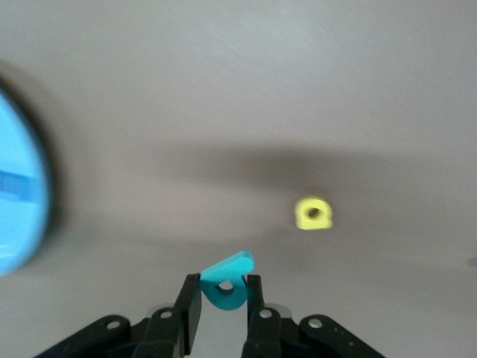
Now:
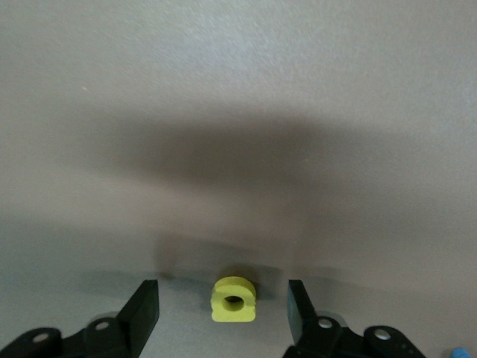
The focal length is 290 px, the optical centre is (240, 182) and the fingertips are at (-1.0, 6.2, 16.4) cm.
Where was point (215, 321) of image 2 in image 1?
[301, 228]
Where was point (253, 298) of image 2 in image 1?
[329, 209]
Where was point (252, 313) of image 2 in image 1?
[330, 221]
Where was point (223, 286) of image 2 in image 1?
[306, 200]
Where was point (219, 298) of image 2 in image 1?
[302, 210]
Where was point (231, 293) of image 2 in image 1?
[311, 206]
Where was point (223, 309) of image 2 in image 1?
[306, 218]
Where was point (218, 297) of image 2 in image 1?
[301, 210]
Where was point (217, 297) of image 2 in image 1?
[300, 209]
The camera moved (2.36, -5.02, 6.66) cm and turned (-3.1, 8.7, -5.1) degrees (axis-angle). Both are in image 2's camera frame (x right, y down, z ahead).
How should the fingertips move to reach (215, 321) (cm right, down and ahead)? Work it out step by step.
Same point in image 1: (301, 228)
Lens distortion: small
Corrected for the turn = (301, 228) rotated by (3.1, -8.7, 5.1) degrees = (252, 214)
Shift in y = 214 - 321 = -107 px
Pixels from centre = 214 - 182 = 32 px
Depth = (focal length × move down - pixels from centre × move ahead) / shift = (290 × (-5.02) - 32 × 6.66) / (-107) = (-1455.8 - 213.12) / (-107) = -1668.92 / (-107) = 15.6 cm
Right of the camera = (x - centre x) × depth / focal length = (215 - 240) × 15.6 / 290 = -1.3 cm
Down from the camera = (y - centre y) × depth / focal length = (321 - 182) × 15.6 / 290 = 7.5 cm
From the fingertips = (right, down, depth) - fingertips = (-1.3, 7.5, 15.6) - (-1.0, 6.2, 16.4) = (-0.3, 1.3, -0.8) cm
Between the fingers? maybe
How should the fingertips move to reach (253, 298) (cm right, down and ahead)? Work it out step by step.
Same point in image 1: (329, 209)
Lens distortion: small
Corrected for the turn = (329, 209) rotated by (3.1, -8.7, 5.1) degrees = (280, 198)
Shift in y = 198 - 298 = -100 px
Pixels from centre = 198 - 182 = 16 px
Depth = (focal length × move down - pixels from centre × move ahead) / shift = (290 × (-5.02) - 16 × 6.66) / (-100) = (-1455.8 - 106.56) / (-100) = -1562.36 / (-100) = 15.6 cm
Right of the camera = (x - centre x) × depth / focal length = (253 - 240) × 15.6 / 290 = 0.7 cm
Down from the camera = (y - centre y) × depth / focal length = (298 - 182) × 15.6 / 290 = 6.2 cm
From the fingertips = (right, down, depth) - fingertips = (0.7, 6.2, 15.6) - (-1.0, 6.2, 16.4) = (1.7, 0.0, -0.8) cm
Between the fingers? yes
